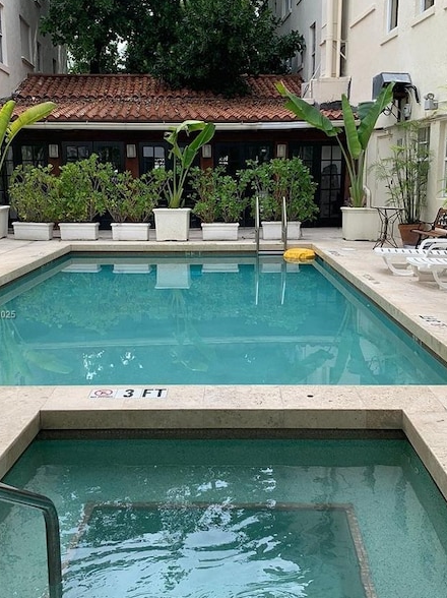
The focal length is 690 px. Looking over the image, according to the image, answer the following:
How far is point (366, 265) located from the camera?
1130 cm

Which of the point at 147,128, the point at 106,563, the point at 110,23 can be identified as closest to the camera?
the point at 106,563

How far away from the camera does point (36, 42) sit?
914 inches

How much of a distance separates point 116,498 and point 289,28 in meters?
22.5

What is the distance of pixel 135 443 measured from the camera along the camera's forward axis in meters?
4.51

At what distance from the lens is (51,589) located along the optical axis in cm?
265

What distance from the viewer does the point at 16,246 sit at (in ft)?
46.2

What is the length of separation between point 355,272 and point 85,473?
23.5 feet

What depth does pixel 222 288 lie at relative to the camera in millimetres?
11033

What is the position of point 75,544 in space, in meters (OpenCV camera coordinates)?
(-0.73, 1.21, 3.36)

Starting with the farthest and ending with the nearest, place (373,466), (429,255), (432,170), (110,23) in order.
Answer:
(110,23) > (432,170) > (429,255) > (373,466)

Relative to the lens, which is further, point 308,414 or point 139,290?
point 139,290

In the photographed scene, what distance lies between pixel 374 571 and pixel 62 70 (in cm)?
3017

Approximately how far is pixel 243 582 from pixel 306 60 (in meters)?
20.7

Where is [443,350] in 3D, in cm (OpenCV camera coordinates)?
(193, 45, 608)

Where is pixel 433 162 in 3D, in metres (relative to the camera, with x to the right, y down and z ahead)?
(4.16, -2.71, 13.84)

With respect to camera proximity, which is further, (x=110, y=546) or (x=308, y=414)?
(x=308, y=414)

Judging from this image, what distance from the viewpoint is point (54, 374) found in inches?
246

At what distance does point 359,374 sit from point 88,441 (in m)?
2.77

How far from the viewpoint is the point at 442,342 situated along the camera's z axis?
6143 mm

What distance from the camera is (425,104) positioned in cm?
1342

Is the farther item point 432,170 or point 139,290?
point 432,170

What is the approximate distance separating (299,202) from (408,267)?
5.74 metres
